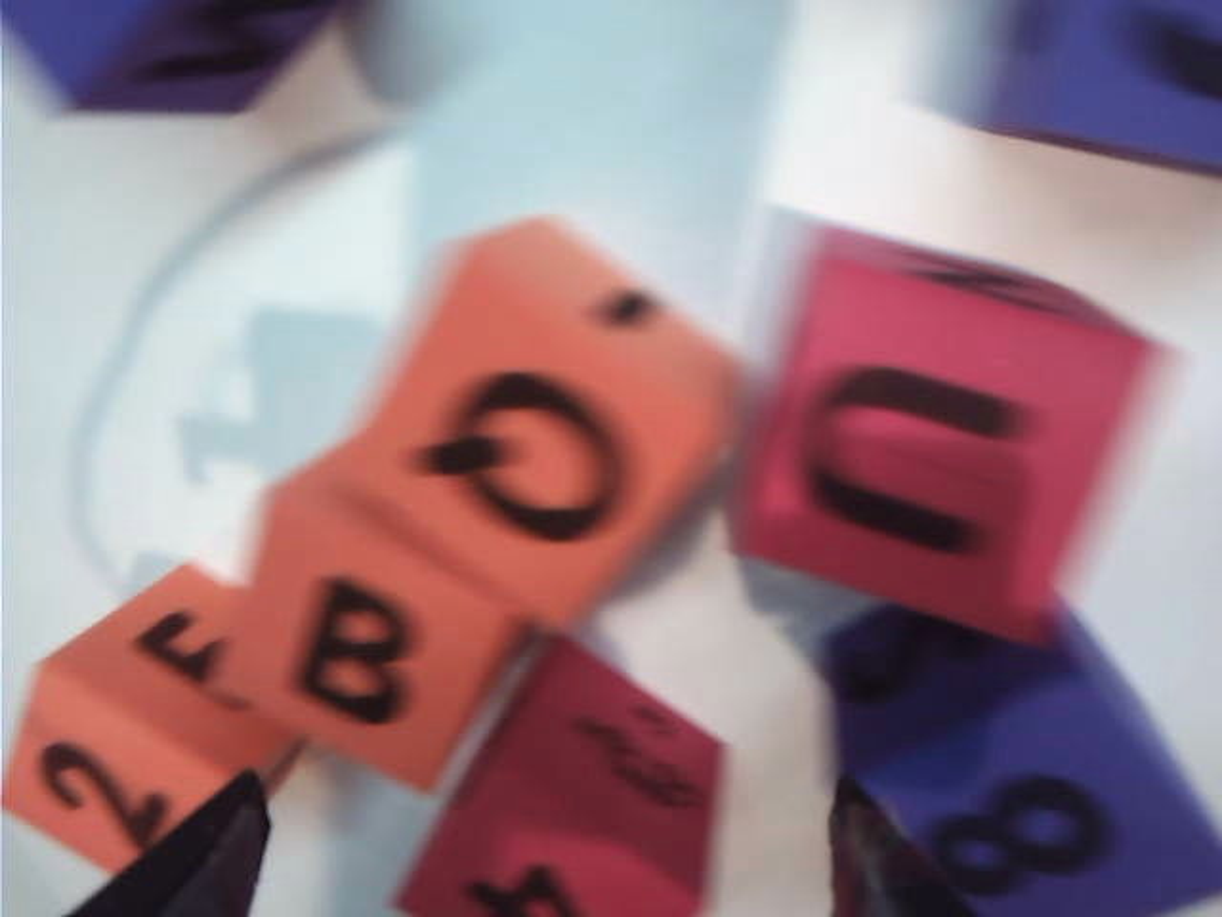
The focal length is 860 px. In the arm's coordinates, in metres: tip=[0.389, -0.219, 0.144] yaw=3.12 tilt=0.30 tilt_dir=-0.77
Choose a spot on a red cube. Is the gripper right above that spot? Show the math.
Red cube: at (938, 449)
Where the gripper would land: (693, 492)
Gap right in the picture ≈ 0.043 m
Gap up in the picture ≈ 0.029 m
Picture right, in the arm's axes = (cos(yaw), sin(yaw)) = (cos(3.12), sin(3.12)) = (-1.000, 0.022)
Picture up, in the arm's axes = (-sin(yaw), cos(yaw)) = (-0.022, -1.000)
Move = gap right · picture right + gap up · picture up = 0.043 · (-1.000, 0.022) + 0.029 · (-0.022, -1.000) = (-0.044, -0.028) m
New position = tip + move = (0.389, -0.219) + (-0.044, -0.028) = (0.345, -0.247) m
Length of the move = √((-0.044)² + (-0.028)²) = 0.052 m
Lined up (within 0.02 m)? 0.052 ≥ 0.02, so no
